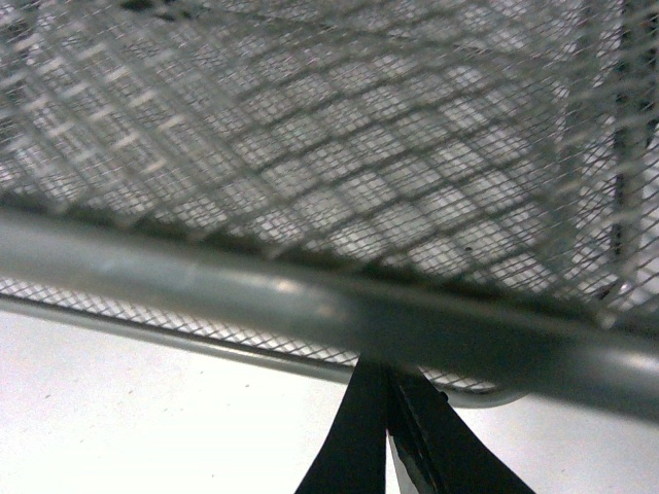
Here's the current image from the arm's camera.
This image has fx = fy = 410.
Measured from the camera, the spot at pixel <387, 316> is 116 millimeters away.
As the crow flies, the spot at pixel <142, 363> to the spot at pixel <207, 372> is 32 millimeters.
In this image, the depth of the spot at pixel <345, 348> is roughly 117 millimeters.
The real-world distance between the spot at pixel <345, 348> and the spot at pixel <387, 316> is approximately 15 millimeters.
